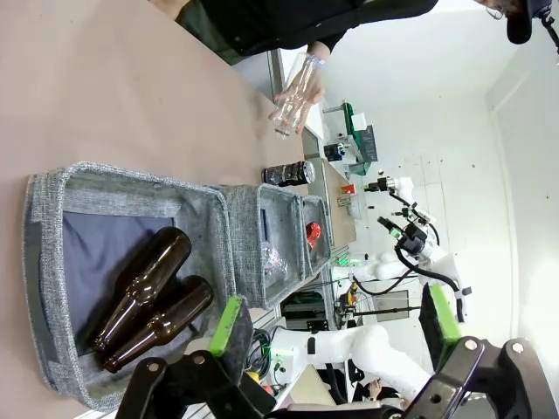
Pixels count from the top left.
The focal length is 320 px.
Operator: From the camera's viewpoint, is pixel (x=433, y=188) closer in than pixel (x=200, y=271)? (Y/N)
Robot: N
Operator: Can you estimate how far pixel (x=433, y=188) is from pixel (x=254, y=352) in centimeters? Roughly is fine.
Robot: 285
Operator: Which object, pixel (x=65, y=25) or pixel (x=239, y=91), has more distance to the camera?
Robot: pixel (x=239, y=91)
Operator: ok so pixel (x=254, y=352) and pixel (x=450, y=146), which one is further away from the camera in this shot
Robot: pixel (x=450, y=146)
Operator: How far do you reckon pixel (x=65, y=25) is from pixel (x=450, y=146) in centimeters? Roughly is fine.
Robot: 347
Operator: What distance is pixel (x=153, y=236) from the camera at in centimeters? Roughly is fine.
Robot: 40
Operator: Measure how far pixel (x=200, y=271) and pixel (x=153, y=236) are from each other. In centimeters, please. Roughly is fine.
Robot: 10
